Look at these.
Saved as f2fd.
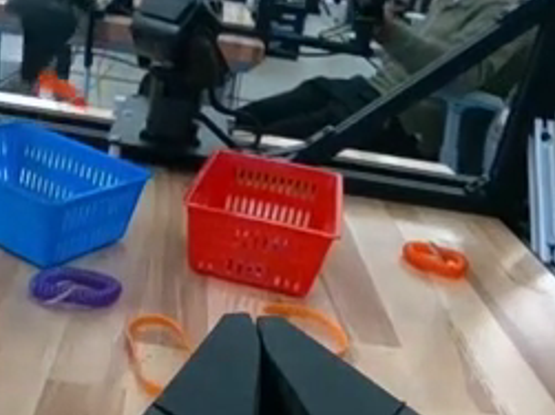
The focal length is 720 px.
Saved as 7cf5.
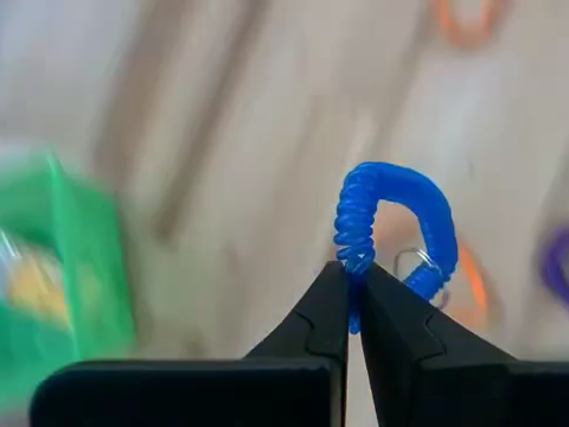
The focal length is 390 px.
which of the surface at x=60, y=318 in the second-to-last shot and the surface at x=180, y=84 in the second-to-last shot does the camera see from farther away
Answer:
The surface at x=180, y=84 in the second-to-last shot.
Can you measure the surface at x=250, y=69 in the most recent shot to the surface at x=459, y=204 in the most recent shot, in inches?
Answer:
Approx. 5.6 inches.
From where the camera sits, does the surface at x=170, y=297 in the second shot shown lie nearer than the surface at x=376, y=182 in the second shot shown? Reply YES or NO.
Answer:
NO.
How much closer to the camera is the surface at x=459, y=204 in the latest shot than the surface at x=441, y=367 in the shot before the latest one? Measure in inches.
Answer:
11.0 inches.
